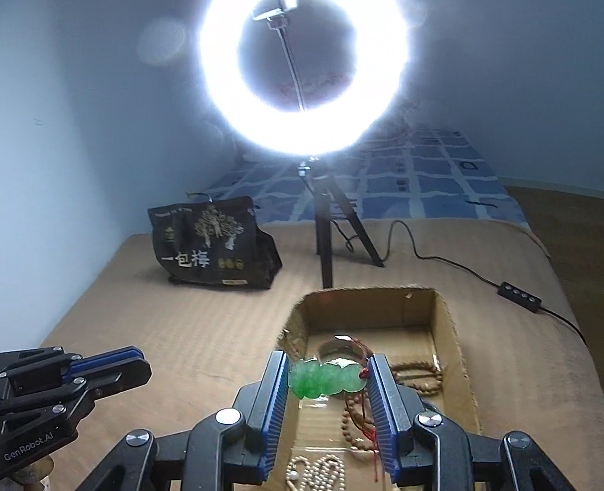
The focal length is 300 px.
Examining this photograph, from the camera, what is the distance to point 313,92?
0.34 m

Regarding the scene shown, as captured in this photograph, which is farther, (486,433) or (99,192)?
(99,192)

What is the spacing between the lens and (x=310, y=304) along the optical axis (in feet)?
1.19

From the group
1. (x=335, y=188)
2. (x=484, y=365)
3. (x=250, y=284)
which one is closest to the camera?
(x=484, y=365)

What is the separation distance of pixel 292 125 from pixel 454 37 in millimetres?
1413

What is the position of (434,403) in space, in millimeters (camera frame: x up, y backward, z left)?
(-160, -260, -135)

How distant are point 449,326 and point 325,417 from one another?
161 mm

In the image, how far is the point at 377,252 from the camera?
0.52 metres

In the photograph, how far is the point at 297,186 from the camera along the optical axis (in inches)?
35.91

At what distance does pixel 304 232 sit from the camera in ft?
2.07

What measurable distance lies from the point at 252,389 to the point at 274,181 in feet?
3.07

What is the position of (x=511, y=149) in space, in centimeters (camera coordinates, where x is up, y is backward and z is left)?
(57.6, -133.9, -114.1)

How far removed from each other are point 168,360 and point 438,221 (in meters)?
0.55

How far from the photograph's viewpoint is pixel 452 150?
105.0 cm

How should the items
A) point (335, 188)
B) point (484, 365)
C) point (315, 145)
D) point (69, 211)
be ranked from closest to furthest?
1. point (484, 365)
2. point (315, 145)
3. point (335, 188)
4. point (69, 211)

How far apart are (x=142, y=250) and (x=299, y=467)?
0.66 metres

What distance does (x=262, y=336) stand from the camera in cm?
40.4

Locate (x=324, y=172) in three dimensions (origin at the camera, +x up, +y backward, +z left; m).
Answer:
(0.101, -0.413, -0.030)

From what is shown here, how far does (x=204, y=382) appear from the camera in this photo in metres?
0.35

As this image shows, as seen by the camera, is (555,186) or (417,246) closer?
(417,246)

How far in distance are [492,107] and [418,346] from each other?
1541mm

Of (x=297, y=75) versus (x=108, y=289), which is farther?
(x=108, y=289)

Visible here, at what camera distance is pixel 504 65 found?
1110 mm
